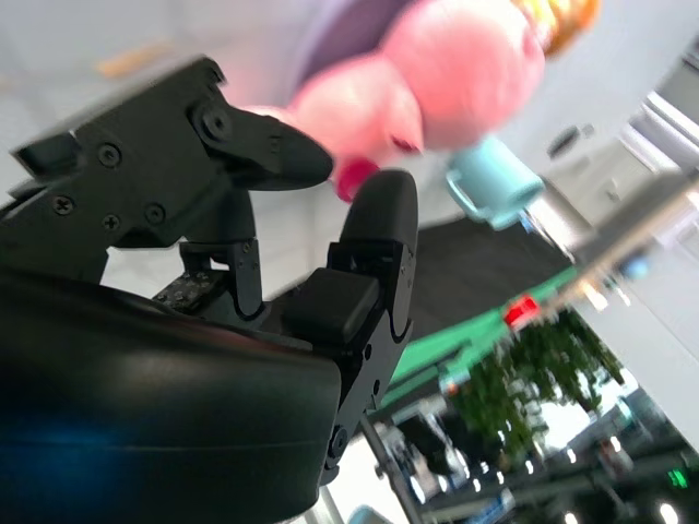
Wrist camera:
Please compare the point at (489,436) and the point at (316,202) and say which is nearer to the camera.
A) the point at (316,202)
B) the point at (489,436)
A

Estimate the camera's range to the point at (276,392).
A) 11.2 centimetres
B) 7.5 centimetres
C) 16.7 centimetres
B

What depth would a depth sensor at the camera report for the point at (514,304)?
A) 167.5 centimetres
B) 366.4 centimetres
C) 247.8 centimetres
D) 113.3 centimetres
D

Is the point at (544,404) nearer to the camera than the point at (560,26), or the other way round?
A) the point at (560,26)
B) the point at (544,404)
A

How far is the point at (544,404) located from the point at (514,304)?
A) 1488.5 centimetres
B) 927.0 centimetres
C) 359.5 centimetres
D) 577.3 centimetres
C

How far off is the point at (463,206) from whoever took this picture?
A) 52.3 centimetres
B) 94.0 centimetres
A

